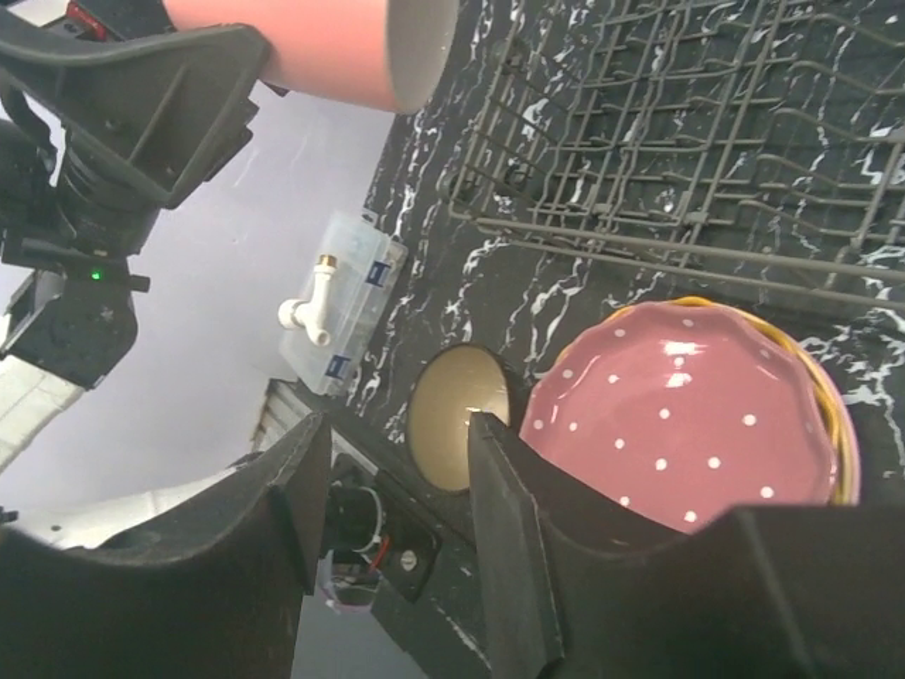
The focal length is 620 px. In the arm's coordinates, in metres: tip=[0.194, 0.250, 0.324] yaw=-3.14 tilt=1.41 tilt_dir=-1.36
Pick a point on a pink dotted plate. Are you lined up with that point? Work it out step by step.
Pink dotted plate: at (673, 416)
Where the gripper would land if lowered vertically: (846, 528)
Error right in the image ≈ -0.059 m
Error up in the image ≈ 0.069 m
Image right, in the arm's axes = (cos(yaw), sin(yaw)) = (cos(-3.14), sin(-3.14)) = (-1.000, -0.002)
Image up, in the arm's axes = (-sin(yaw), cos(yaw)) = (0.002, -1.000)
Move = error right × image right + error up × image up = -0.059 × (-1.000, -0.002) + 0.069 × (0.002, -1.000) = (0.059, -0.069) m
Goal = tip + move = (0.194, 0.250) + (0.059, -0.069) = (0.253, 0.181) m
Length of the move = √(0.059² + (-0.069)²) = 0.091 m
Lined up (within 0.02 m)? 0.091 ≥ 0.02, so no
